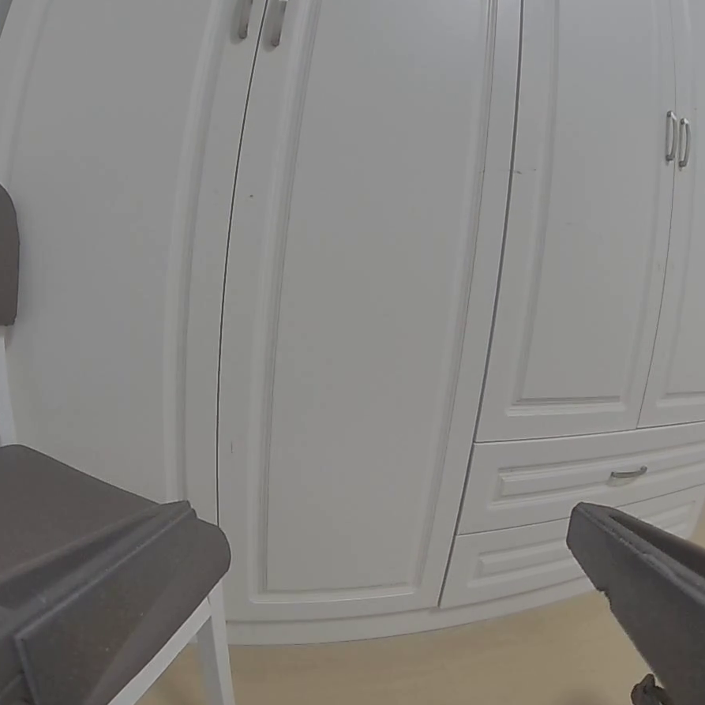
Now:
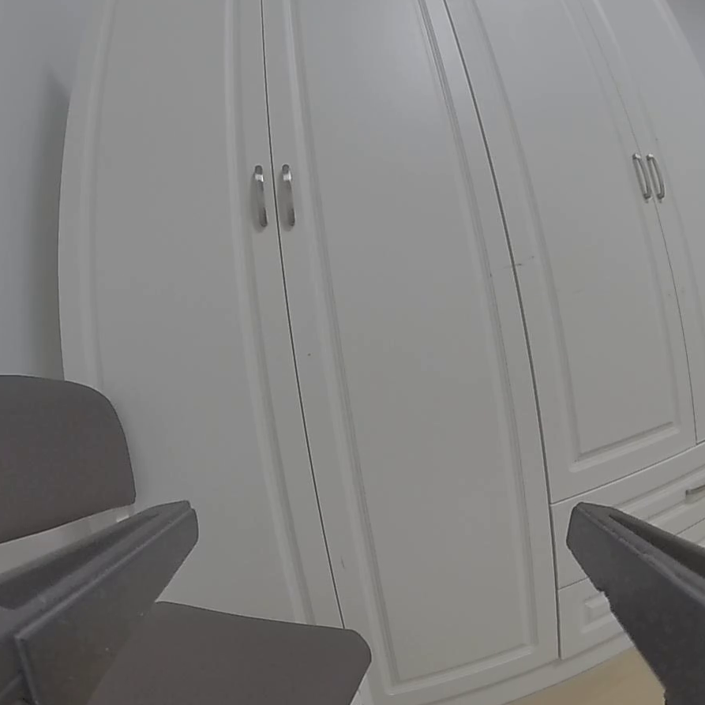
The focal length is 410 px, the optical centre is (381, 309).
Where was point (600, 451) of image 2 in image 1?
[541, 403]
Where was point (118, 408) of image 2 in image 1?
[20, 211]
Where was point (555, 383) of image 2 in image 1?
[517, 314]
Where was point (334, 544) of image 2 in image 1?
[226, 424]
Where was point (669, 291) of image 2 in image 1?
[660, 264]
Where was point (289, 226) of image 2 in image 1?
[270, 47]
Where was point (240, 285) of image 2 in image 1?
[194, 98]
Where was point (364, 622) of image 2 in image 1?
[240, 520]
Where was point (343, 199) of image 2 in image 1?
[343, 36]
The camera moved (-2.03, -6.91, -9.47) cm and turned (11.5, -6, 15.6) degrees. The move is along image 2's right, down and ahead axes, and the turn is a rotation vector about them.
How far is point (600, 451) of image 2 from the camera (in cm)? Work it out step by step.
Same point in image 1: (541, 403)
Lens distortion: too large to triangulate
Estimated depth: about 70.0 cm
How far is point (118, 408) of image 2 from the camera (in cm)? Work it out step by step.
Same point in image 1: (20, 211)
Lens distortion: too large to triangulate
Estimated depth: about 58.2 cm
